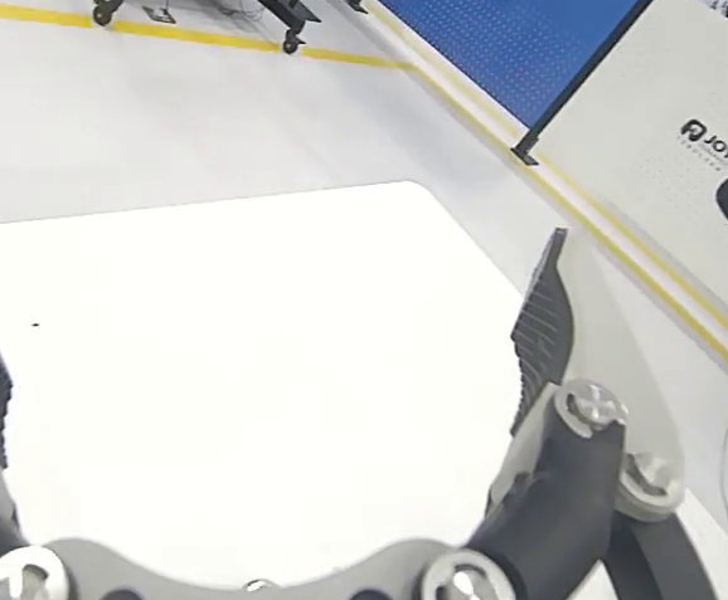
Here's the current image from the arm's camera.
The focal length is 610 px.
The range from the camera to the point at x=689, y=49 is 283.7 cm.
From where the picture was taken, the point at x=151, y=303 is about 45.4 cm away.
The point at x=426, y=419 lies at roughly 55.6 cm from the camera.
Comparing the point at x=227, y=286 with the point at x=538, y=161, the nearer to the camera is the point at x=227, y=286.
